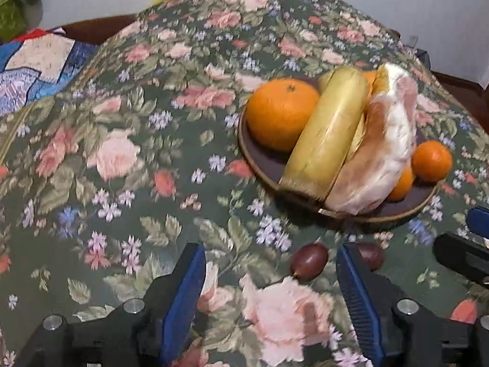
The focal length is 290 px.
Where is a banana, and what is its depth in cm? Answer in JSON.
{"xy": [331, 129], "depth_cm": 19.5}
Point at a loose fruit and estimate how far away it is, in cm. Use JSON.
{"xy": [309, 258], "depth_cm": 17.9}
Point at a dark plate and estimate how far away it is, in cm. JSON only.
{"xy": [260, 165], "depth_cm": 22.9}
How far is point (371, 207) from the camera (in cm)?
19.3
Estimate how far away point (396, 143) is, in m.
0.185
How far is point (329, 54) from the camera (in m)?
0.464
